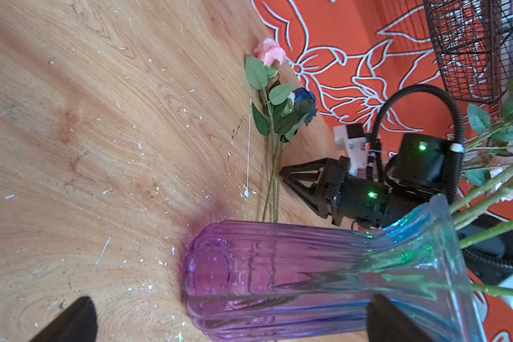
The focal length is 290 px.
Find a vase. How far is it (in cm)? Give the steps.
Location: (275, 281)
Endpoints: (191, 319), (467, 286)
Apparent size = √((467 - 191)² + (319 - 286)²) = 278 px
Real size ≈ 20.6 cm
Depth = focal length · real size / apparent size = 290 · 20.6 / 278 = 21.5 cm
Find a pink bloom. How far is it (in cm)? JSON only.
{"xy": [269, 52], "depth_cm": 49.0}
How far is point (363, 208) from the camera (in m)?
0.38
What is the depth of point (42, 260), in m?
0.19
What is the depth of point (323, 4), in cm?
58.0
